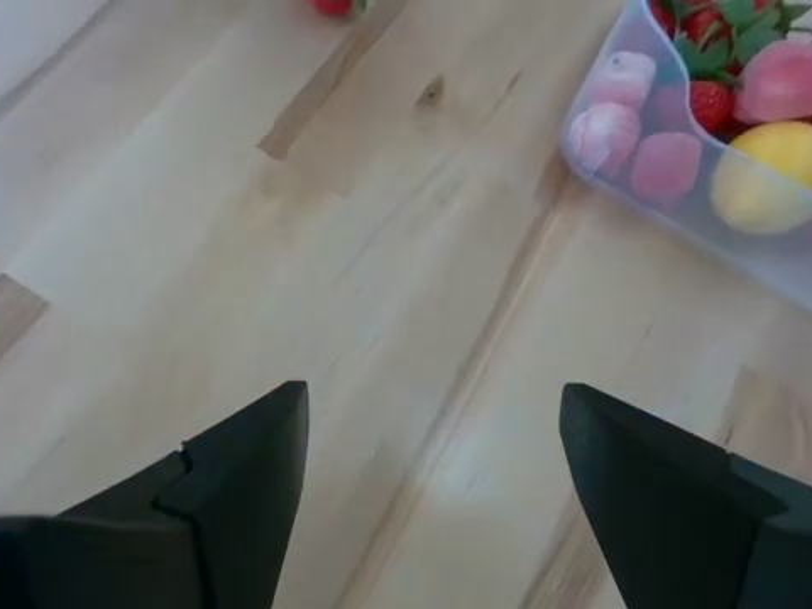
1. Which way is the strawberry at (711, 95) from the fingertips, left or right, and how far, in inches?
4.9 in to the right
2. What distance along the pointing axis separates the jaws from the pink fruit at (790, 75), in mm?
134 mm
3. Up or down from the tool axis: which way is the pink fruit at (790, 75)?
up
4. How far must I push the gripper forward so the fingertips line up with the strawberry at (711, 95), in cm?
14.7 cm
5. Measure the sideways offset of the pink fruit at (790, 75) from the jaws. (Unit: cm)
14.7 cm to the right
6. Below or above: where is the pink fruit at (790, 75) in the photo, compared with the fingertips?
above
